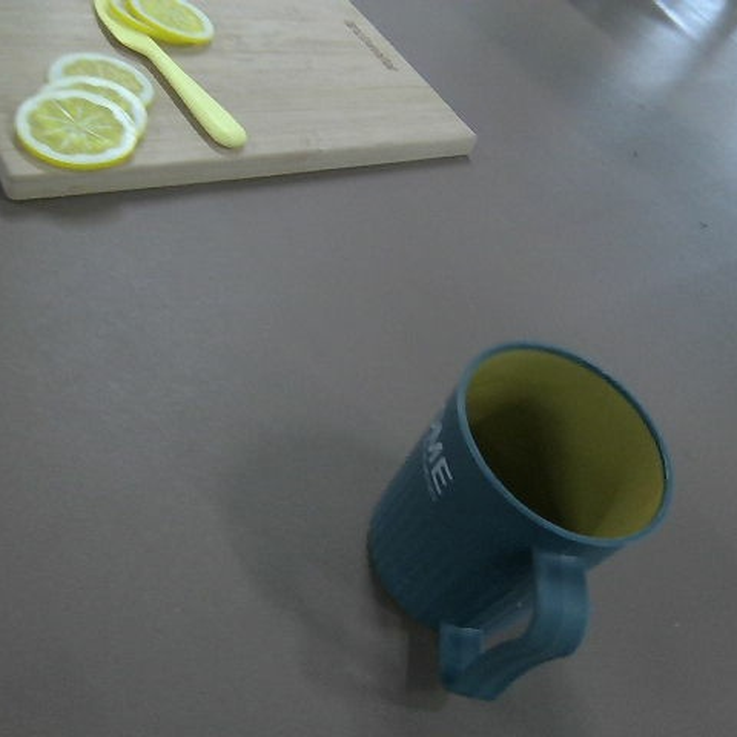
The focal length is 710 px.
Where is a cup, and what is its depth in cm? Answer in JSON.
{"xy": [518, 505], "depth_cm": 21.5}
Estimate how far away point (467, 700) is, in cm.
27.2
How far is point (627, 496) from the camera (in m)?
0.255
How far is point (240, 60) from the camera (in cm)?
48.3
